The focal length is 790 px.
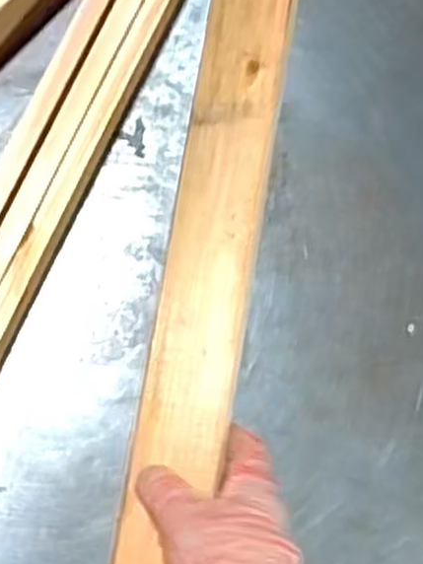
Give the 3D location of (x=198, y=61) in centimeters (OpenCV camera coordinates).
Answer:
(-1.0, -15.6, 59.5)

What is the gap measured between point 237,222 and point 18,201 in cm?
14.2

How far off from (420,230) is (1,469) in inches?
13.60

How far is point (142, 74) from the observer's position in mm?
590

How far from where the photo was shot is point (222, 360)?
51.0 cm

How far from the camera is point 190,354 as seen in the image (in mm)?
516

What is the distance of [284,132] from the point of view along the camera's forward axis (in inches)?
23.70

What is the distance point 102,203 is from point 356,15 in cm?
23.9

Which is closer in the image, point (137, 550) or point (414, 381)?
point (137, 550)

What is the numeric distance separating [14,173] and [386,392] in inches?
11.75

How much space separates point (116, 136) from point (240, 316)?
6.43 inches

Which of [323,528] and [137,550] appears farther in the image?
[323,528]

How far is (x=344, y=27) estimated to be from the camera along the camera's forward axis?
625 millimetres

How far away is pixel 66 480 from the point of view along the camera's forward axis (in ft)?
1.700

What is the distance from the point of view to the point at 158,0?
0.536 meters

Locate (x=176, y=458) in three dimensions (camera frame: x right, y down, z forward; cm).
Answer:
(-2.2, 11.2, 49.1)

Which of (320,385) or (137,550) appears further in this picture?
(320,385)

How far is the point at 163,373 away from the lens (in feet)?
1.702

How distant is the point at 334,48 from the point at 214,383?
0.274 meters

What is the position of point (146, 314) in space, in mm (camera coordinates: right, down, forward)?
(-45, 22, 548)

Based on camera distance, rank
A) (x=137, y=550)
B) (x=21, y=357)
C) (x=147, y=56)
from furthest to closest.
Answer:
(x=147, y=56) → (x=21, y=357) → (x=137, y=550)

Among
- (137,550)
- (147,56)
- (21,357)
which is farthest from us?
(147,56)

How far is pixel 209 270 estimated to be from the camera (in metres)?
0.531
